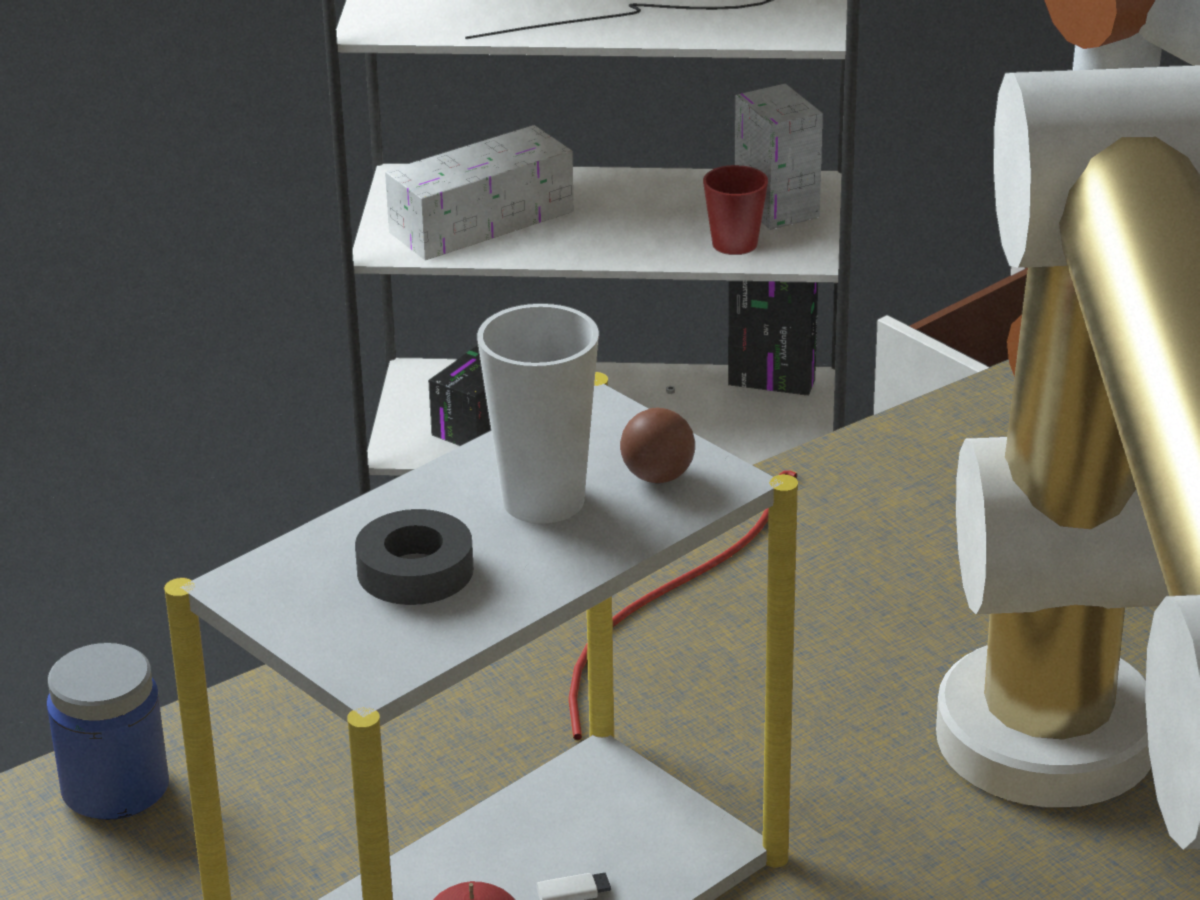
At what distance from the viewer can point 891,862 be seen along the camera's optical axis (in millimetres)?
1757

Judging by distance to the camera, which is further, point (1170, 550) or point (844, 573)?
point (844, 573)

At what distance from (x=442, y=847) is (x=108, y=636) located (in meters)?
1.589

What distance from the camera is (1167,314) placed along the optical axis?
1399 millimetres

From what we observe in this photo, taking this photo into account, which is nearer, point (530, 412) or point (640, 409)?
point (530, 412)

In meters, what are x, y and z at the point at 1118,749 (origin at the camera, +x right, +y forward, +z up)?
(0.328, 1.791, -0.189)

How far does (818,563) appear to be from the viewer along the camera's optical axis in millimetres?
2028

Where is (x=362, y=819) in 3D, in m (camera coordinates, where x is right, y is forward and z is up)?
(-0.123, 1.463, -0.191)

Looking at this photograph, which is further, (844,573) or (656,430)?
(844,573)

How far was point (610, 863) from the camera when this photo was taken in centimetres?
174.4

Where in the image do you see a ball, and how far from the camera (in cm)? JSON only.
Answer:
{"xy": [657, 445], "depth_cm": 158.3}

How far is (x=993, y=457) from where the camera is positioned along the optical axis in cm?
172.6

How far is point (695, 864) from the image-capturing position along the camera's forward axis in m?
1.742

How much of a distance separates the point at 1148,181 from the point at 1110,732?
1.493 feet

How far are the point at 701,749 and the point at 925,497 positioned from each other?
1.114 feet

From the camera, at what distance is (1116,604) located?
68.81 inches

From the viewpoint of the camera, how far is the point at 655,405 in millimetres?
3186

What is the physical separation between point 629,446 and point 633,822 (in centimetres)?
30.0
